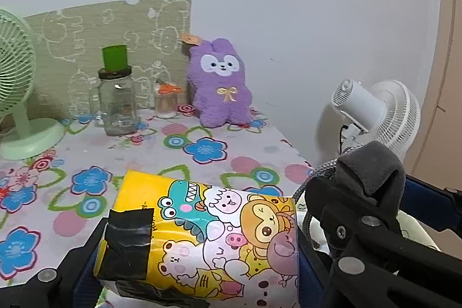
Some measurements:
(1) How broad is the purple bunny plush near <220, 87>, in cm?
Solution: From the image, the width of the purple bunny plush near <220, 87> is estimated at 12.7 centimetres.
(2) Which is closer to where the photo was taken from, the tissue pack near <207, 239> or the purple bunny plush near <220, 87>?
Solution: Of the tissue pack near <207, 239> and the purple bunny plush near <220, 87>, the camera is closer to the tissue pack.
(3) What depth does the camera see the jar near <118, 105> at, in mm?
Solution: The jar near <118, 105> lies at roughly 528 millimetres from the camera.
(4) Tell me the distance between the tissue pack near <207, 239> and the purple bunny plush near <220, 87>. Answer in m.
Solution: A string stretched from the tissue pack near <207, 239> to the purple bunny plush near <220, 87> would measure 0.515 metres.
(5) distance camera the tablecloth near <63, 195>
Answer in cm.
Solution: The estimated depth of the tablecloth near <63, 195> from the camera is 39.6 centimetres.
